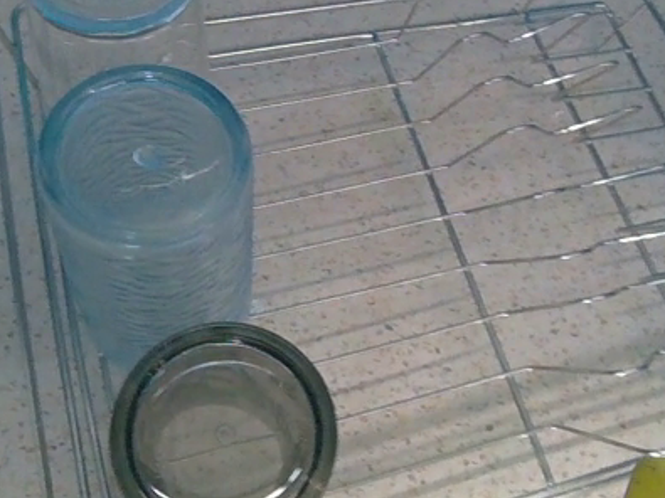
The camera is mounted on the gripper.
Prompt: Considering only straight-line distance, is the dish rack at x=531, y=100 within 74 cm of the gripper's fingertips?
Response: yes

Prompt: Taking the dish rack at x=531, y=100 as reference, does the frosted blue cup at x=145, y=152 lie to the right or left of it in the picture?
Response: left

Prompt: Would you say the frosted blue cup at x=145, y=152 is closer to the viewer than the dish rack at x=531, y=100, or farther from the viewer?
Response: closer

